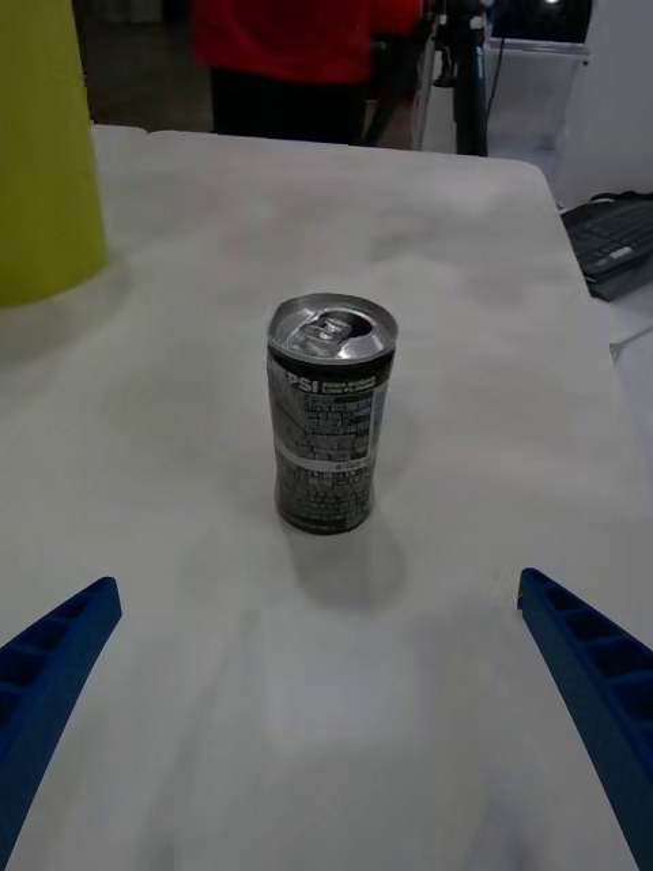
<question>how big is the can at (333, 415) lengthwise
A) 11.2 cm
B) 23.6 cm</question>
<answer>A) 11.2 cm</answer>
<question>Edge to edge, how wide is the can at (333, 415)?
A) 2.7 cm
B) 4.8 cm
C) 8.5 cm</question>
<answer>B) 4.8 cm</answer>
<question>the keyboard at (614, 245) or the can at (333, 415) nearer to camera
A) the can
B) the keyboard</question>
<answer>A) the can</answer>
